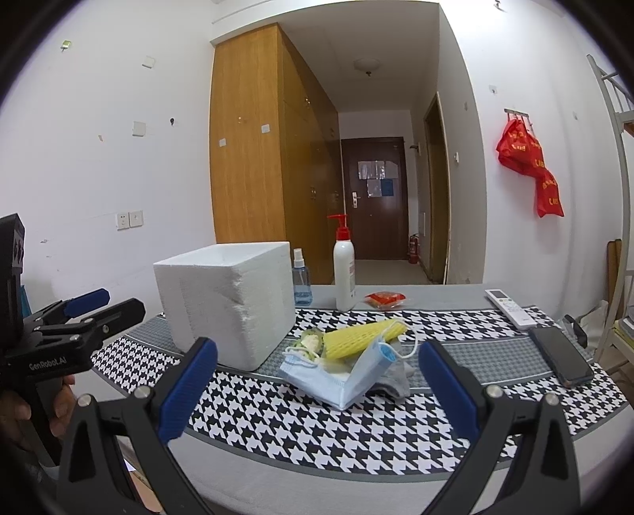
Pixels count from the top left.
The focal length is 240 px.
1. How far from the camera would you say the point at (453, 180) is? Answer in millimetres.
1701 millimetres.
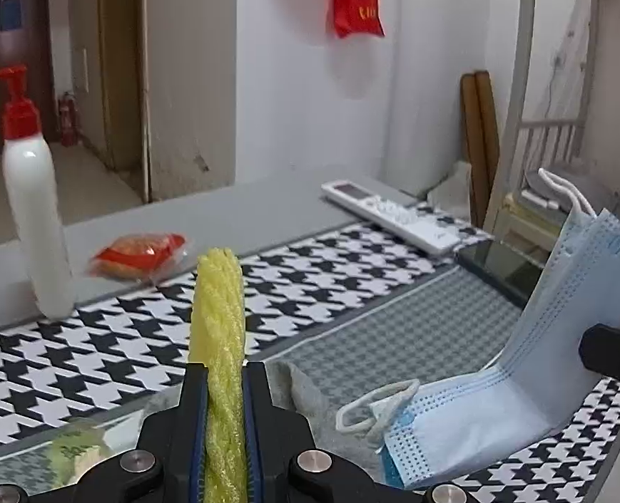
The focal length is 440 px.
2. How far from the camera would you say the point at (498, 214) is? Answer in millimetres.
1438 millimetres.
